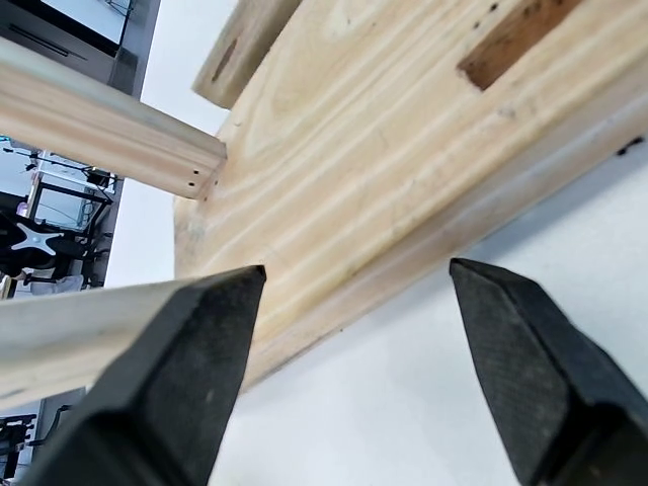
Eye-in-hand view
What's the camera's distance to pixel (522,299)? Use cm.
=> 6.3 centimetres
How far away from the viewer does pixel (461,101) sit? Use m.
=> 0.093 metres
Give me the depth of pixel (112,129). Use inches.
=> 5.9 inches
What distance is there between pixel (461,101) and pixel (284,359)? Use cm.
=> 13.3 centimetres
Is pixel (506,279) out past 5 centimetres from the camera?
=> yes
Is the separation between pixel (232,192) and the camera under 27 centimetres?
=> yes
